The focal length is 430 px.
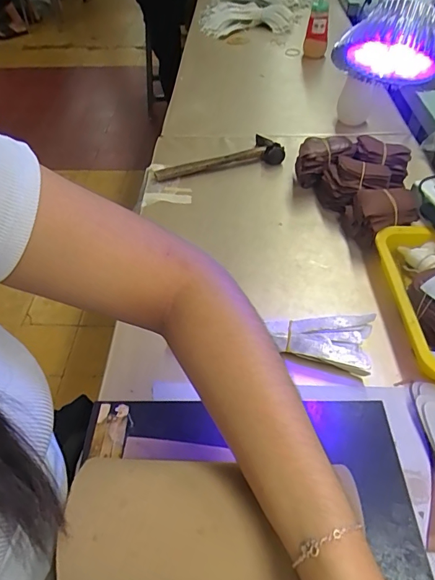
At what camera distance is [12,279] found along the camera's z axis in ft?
0.921

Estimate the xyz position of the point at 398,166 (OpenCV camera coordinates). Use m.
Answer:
(0.296, -0.202, 0.696)

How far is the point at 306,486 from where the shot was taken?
8.84 inches

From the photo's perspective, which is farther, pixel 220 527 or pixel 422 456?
pixel 422 456

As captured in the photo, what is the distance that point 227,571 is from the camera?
0.809 feet

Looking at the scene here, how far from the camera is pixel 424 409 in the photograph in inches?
17.82

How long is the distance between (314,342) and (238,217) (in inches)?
11.68

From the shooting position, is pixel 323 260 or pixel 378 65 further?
pixel 323 260

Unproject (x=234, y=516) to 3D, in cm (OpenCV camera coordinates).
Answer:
(1.0, 13.7, 25.9)

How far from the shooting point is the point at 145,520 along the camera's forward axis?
0.256 m

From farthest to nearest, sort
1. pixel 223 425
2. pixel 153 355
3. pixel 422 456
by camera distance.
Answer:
1. pixel 153 355
2. pixel 422 456
3. pixel 223 425

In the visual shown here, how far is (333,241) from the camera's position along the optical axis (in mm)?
656

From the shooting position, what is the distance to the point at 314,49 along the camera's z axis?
1.130m

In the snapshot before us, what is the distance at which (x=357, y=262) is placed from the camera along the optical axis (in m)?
0.623

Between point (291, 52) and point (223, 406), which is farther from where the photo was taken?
point (291, 52)

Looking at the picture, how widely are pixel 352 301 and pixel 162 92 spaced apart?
2.051 meters

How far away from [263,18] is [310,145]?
87.1 centimetres

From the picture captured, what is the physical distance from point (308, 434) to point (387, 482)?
0.703 feet

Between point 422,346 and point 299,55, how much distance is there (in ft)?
3.159

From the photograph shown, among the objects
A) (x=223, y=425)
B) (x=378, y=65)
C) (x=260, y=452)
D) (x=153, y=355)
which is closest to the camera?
(x=260, y=452)

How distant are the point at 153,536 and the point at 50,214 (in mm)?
200

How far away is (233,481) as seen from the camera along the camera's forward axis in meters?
0.282

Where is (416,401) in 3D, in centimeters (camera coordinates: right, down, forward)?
(21.4, 12.1, 46.1)
